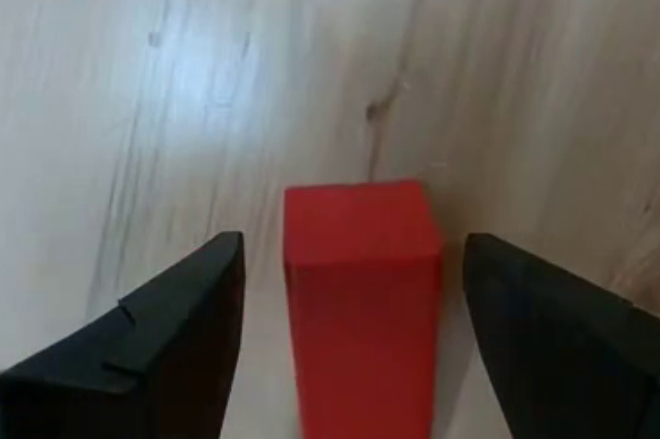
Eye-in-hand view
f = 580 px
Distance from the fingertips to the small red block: 8mm.
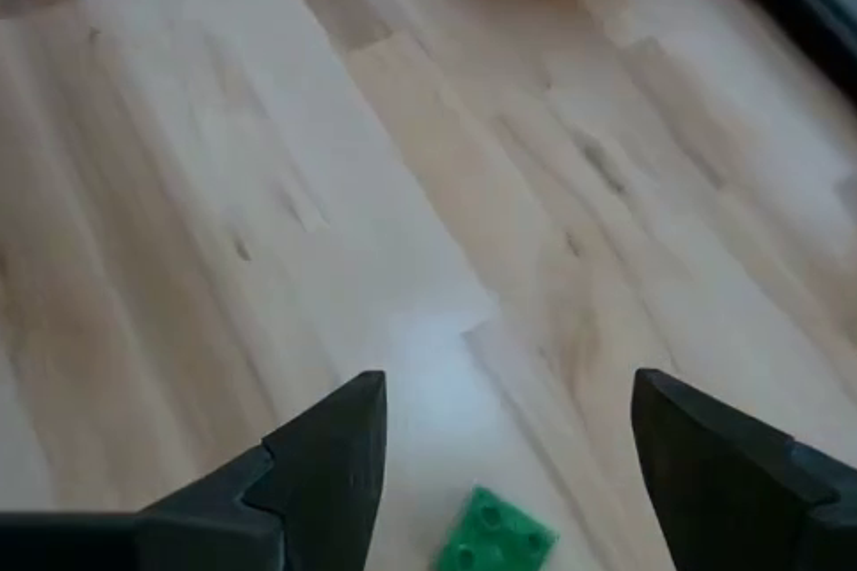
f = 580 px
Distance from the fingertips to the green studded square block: 106mm.
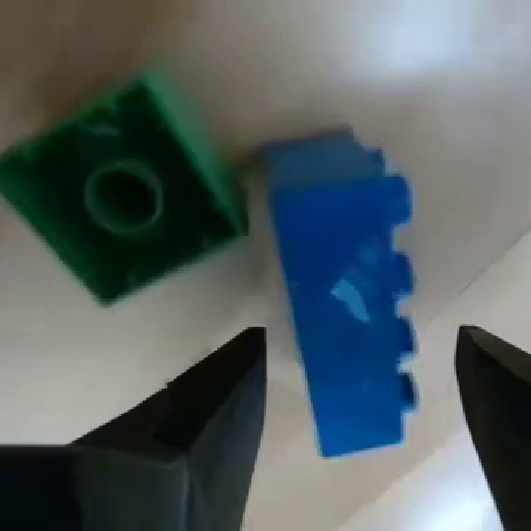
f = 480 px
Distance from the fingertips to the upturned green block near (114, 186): 62mm.
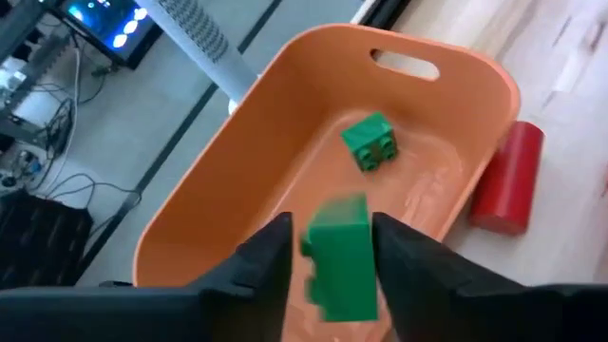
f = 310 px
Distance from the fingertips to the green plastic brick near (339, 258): 17mm.
